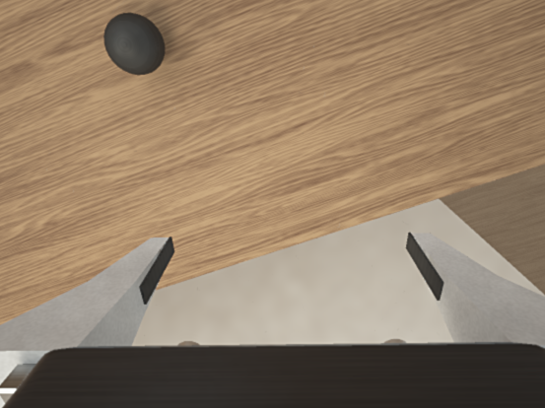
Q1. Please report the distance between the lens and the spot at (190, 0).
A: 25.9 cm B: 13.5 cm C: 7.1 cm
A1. A

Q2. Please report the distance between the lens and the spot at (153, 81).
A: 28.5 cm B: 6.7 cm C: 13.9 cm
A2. A

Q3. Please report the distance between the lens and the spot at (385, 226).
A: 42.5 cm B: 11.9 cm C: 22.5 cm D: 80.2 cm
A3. D

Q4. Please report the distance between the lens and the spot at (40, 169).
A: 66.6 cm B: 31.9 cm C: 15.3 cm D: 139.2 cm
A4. B

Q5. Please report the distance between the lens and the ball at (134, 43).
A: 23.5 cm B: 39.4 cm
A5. A

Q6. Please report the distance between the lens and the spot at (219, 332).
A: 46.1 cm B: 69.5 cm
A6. B

